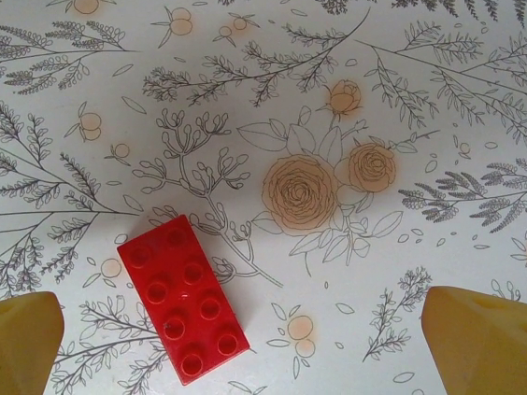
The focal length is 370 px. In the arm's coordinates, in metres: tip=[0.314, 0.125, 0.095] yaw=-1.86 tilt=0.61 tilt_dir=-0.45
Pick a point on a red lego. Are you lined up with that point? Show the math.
Red lego: pixel (192, 316)
Going straight down, the gripper lands at: (222, 273)
Error right in the image ≈ -0.014 m
Error up in the image ≈ -0.015 m
Image right, in the arm's axes = (cos(yaw), sin(yaw)) = (cos(-1.86), sin(-1.86)) = (-0.285, -0.958)
Image up, in the arm's axes = (-sin(yaw), cos(yaw)) = (0.958, -0.285)
Move = error right × image right + error up × image up = -0.014 × (-0.285, -0.958) + (-0.015) × (0.958, -0.285) = (-0.010, 0.018) m
Goal = tip + move = (0.314, 0.125) + (-0.010, 0.018) = (0.304, 0.143) m
Distance to move = √((-0.010)² + 0.018²) = 0.021 m
Lined up (within 0.02 m)? 0.021 ≥ 0.02, so no
